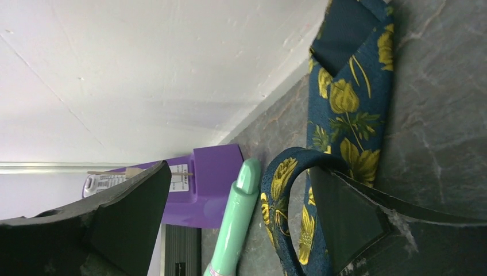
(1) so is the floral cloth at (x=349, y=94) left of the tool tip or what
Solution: No
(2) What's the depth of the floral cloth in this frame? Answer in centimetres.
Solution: 13.3 centimetres
